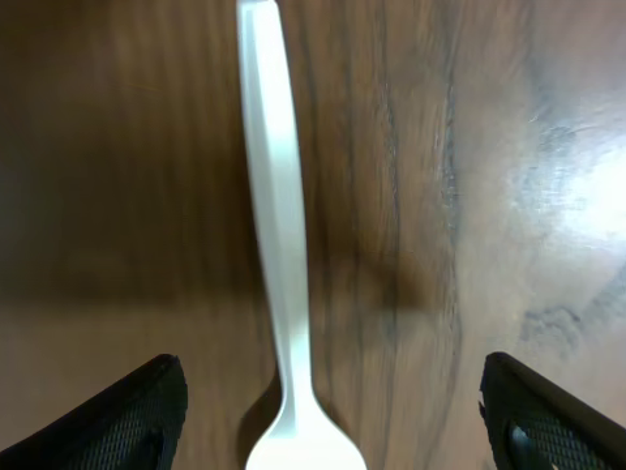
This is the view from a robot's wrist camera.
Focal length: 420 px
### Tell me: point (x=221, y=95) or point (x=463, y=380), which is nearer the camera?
point (x=221, y=95)

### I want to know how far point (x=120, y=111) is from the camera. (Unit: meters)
0.098

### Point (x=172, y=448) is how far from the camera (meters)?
0.090

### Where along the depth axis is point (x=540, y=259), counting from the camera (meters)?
0.104

